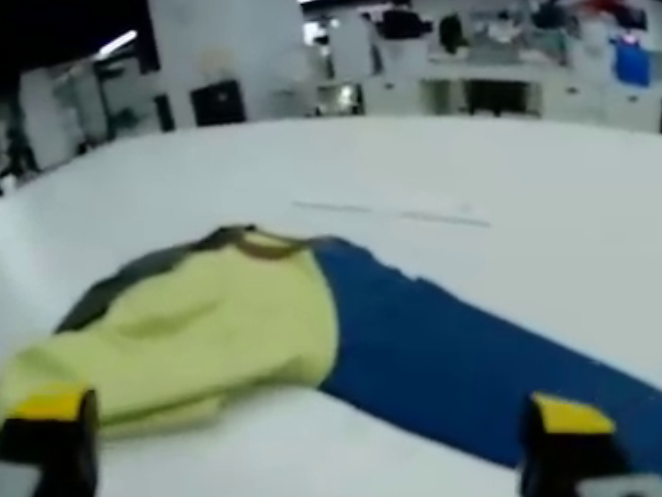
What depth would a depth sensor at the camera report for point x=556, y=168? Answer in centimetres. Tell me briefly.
Roughly 57.2 centimetres.
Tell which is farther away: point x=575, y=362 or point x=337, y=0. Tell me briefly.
Point x=337, y=0, by depth.
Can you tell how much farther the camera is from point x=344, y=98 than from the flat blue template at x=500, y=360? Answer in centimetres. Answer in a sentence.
The gap is 278.6 centimetres.
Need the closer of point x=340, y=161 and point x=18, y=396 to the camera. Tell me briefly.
Point x=18, y=396.
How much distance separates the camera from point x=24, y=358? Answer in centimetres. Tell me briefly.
Roughly 24.0 centimetres from the viewpoint.
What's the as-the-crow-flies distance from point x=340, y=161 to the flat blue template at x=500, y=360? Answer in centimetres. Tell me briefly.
56.1 centimetres
